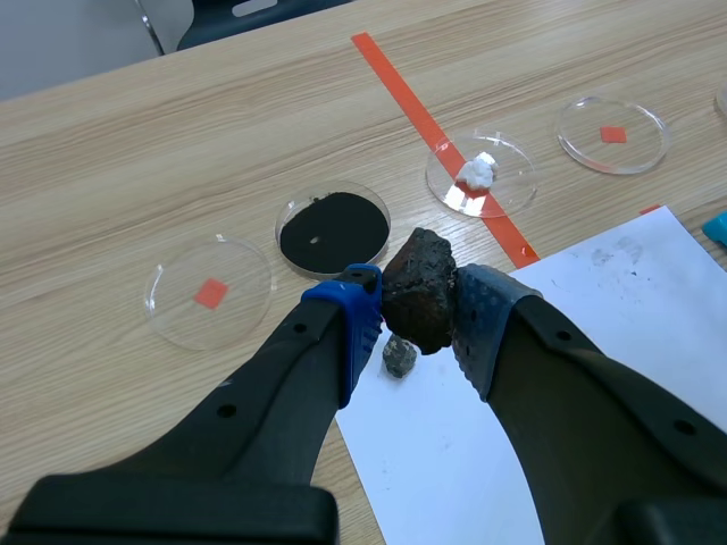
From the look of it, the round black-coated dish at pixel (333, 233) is 34.4 cm from the camera.
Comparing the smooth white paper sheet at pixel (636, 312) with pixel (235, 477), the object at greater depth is the smooth white paper sheet at pixel (636, 312).
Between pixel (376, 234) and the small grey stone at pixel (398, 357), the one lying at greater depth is pixel (376, 234).
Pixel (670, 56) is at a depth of 44.2 cm.
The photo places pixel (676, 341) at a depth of 29.5 cm.
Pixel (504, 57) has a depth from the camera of 44.9 cm.
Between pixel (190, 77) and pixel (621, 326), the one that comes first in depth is pixel (621, 326).
